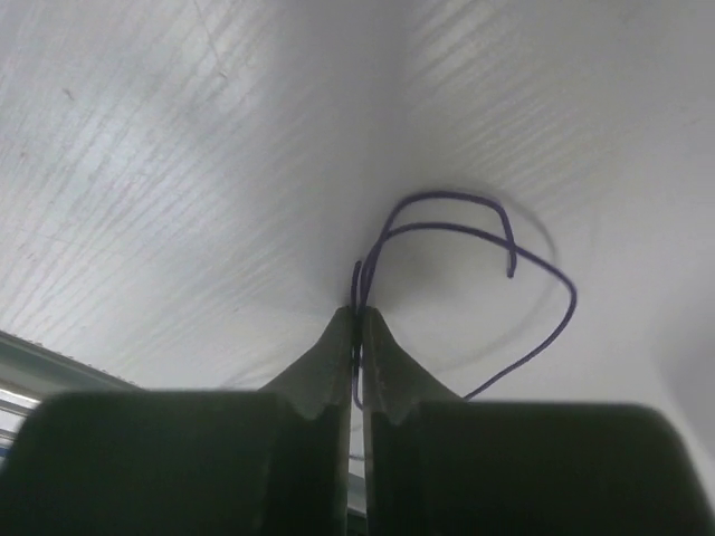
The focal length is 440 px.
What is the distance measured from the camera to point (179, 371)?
0.577 ft

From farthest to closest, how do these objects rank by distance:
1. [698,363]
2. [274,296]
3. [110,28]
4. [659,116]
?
[698,363] → [274,296] → [659,116] → [110,28]

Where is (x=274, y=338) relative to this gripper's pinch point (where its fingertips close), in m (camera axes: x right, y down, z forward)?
(-0.031, 0.010, 0.013)

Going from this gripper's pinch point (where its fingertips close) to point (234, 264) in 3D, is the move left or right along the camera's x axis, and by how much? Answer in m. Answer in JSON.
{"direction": "left", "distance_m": 0.038}

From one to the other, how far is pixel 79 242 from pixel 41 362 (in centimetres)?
7.5

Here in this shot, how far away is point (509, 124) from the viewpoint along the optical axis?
107mm

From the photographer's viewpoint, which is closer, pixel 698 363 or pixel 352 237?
pixel 352 237

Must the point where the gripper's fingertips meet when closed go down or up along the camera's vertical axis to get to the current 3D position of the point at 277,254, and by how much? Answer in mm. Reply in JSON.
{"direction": "up", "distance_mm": 21}

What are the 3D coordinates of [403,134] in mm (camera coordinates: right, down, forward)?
(11, -32, 108)

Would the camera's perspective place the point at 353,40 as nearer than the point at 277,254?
Yes

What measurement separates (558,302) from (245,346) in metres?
0.117

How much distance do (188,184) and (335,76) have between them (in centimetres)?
4.8

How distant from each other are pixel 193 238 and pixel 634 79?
121 millimetres

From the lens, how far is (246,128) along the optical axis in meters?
0.104

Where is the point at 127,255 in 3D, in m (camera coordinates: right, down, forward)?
(-0.070, -0.003, 0.130)

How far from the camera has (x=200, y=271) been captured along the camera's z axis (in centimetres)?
13.6

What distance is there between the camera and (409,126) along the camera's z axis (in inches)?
4.19

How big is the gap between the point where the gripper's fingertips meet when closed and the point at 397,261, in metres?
0.025

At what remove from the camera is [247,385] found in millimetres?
186

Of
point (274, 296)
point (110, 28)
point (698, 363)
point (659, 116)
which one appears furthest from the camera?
point (698, 363)

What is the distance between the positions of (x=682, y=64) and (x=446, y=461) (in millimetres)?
114

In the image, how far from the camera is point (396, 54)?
0.094 metres

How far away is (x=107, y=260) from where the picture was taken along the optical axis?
0.131 meters

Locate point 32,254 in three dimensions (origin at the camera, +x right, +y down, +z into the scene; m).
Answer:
(-0.098, -0.003, 0.128)

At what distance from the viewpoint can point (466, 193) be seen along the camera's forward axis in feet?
0.397

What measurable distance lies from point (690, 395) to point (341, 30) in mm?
238
